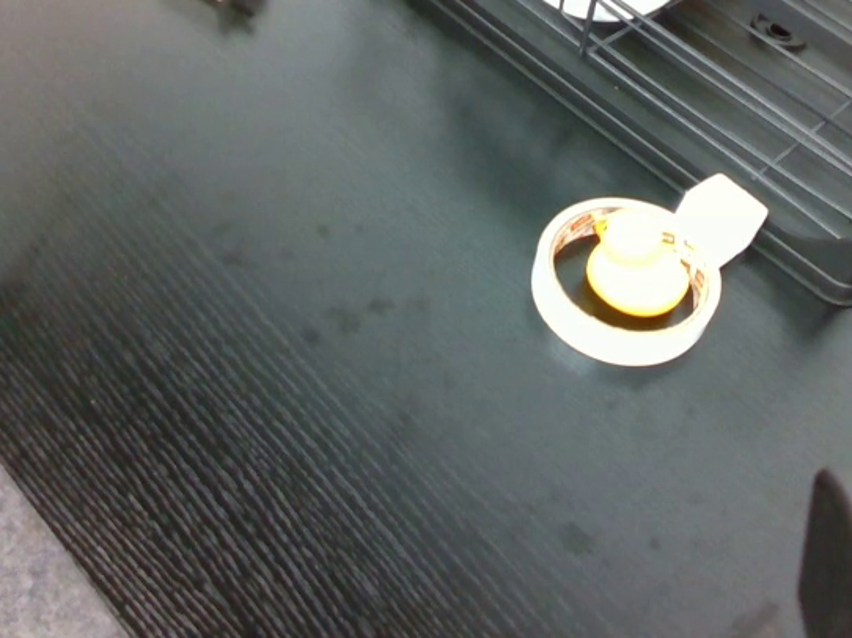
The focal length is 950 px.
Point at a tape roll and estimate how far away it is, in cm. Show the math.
Location: (605, 343)
Opposite edges: (536, 257), (716, 308)
Size in pixels = √((716 − 536)² + (308 − 257)²) = 187 px
Actual size ≈ 9.2 cm
Depth = focal length × actual size ÷ size in pixels = 950 × 9.2 ÷ 187 = 46.7 cm
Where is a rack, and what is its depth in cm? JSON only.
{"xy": [819, 76], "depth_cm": 61.2}
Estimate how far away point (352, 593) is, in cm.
38.0
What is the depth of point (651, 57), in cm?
59.8
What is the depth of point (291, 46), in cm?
56.6
